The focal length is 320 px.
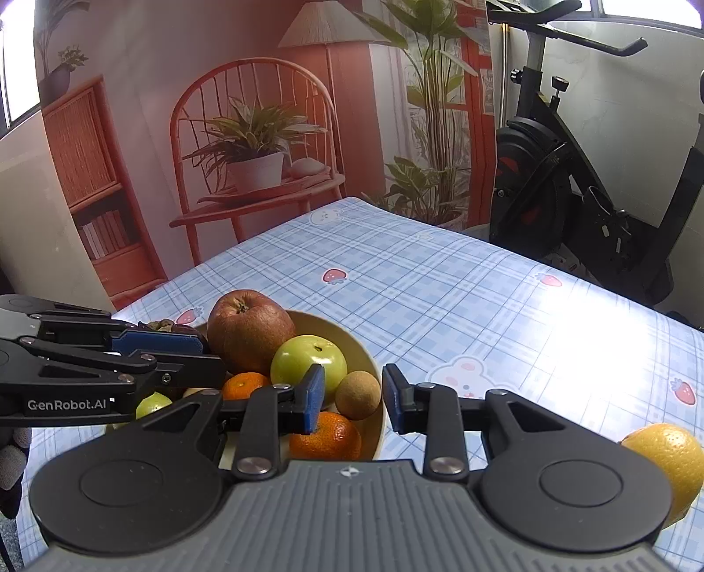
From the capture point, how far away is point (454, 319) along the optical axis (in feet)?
0.861

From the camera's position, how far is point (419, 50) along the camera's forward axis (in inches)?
27.36

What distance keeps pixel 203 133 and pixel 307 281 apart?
1.916 feet

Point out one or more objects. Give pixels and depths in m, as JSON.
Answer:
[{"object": "round yellow bowl", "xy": [355, 353], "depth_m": 0.209}]

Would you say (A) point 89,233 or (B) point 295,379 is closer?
(B) point 295,379

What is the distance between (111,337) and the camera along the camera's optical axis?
152mm

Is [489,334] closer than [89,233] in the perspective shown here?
Yes

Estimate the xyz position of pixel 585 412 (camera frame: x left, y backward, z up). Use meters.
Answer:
(-0.155, -0.165, -0.077)

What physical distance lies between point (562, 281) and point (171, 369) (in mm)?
335

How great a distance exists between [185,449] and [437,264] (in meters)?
0.310

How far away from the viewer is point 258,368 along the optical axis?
202mm

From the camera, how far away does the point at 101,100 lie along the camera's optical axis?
53.2 cm

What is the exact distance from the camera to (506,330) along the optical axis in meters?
0.242

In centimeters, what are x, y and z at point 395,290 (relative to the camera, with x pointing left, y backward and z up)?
(-4.5, -30.7, 0.3)

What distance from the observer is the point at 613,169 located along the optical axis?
812 mm

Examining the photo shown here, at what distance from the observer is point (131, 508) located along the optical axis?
0.038 m

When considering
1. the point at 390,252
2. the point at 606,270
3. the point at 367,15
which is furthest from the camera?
the point at 606,270

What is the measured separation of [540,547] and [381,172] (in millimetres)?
904
